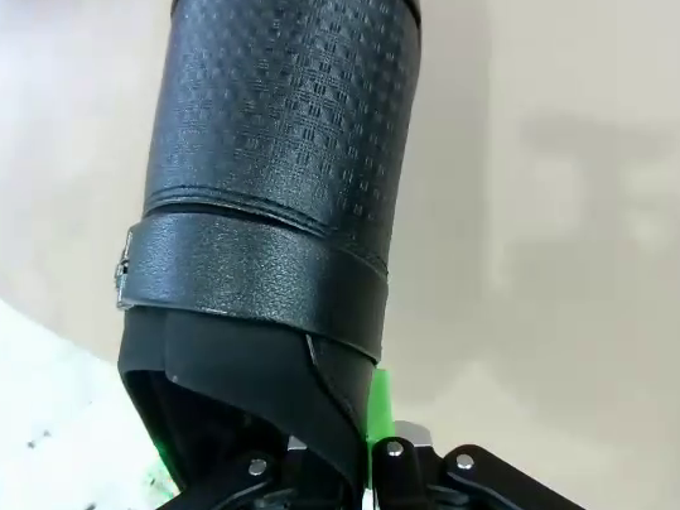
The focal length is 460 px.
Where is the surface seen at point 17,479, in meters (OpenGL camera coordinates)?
(-0.374, -0.252, -0.383)

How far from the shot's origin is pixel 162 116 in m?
0.100

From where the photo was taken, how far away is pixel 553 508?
7.7cm

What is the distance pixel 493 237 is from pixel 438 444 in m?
0.137

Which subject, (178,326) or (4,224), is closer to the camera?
(178,326)

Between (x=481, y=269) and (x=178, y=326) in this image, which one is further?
(x=481, y=269)

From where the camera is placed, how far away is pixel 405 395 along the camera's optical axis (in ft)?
0.890

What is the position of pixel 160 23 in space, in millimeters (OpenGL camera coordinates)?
(-135, 174, -294)

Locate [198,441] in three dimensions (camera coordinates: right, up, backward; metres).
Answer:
(-0.038, -0.049, -0.110)

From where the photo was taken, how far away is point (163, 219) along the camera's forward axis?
0.296 feet

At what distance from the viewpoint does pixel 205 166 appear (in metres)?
0.090

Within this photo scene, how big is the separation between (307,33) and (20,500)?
0.555 m

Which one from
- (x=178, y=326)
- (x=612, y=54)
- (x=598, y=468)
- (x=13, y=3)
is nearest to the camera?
(x=178, y=326)

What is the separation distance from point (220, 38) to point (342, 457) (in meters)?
0.097

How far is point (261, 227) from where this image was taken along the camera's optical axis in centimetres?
8.8

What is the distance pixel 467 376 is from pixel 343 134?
200 millimetres

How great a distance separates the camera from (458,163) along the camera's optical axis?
0.764ft

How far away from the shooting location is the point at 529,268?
22.8 cm

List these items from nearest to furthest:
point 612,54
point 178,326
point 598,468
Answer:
point 178,326 < point 612,54 < point 598,468

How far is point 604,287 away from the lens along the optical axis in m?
0.212

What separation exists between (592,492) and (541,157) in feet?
0.693

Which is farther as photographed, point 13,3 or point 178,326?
point 13,3

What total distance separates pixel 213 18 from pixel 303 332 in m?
0.075
